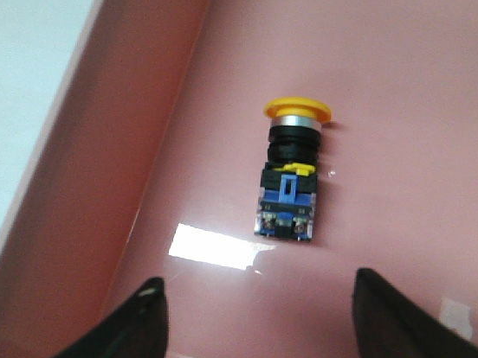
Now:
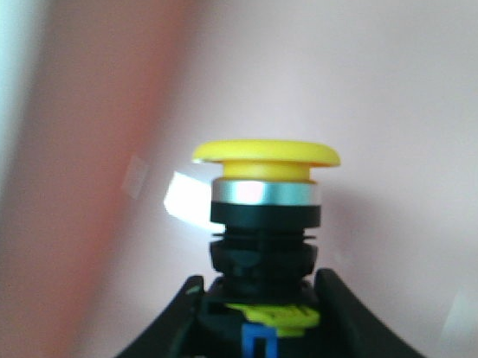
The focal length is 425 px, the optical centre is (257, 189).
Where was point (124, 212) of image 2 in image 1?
[155, 162]
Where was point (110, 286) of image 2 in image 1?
[149, 221]
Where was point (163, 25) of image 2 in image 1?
[171, 12]
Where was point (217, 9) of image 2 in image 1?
[211, 6]
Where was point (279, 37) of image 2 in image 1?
[259, 20]
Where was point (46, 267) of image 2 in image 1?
[103, 176]
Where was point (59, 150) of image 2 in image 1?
[108, 80]
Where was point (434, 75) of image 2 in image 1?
[381, 32]
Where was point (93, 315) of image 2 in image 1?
[138, 245]
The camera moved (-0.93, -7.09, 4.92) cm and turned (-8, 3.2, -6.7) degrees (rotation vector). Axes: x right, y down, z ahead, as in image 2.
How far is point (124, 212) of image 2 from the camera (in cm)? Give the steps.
In image 1: (155, 162)
Lens distortion: small
With the camera's turn undone = (155, 162) rotated by (8, -3.2, 6.7) degrees = (135, 87)
Disparity in y = 87 − 212 = -125 px
Pixels from centre = 87 − 189 = -102 px
Depth = (focal length × move down − pixels from centre × move ahead) ÷ disparity = (425 × (-7.09) − (-102) × 4.92) ÷ (-125) = (-3013.25 − (-501.84)) ÷ (-125) = -2511.41 ÷ (-125) = 20.1 cm
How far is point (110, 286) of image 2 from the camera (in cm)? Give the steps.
In image 1: (149, 221)
Lens distortion: small
With the camera's turn undone = (149, 221) rotated by (8, -3.2, 6.7) degrees = (124, 147)
Disparity in y = 147 − 286 = -139 px
Pixels from centre = 147 − 189 = -42 px
Depth = (focal length × move down − pixels from centre × move ahead) ÷ disparity = (425 × (-7.09) − (-42) × 4.92) ÷ (-139) = (-3013.25 − (-206.64)) ÷ (-139) = -2806.61 ÷ (-139) = 20.2 cm
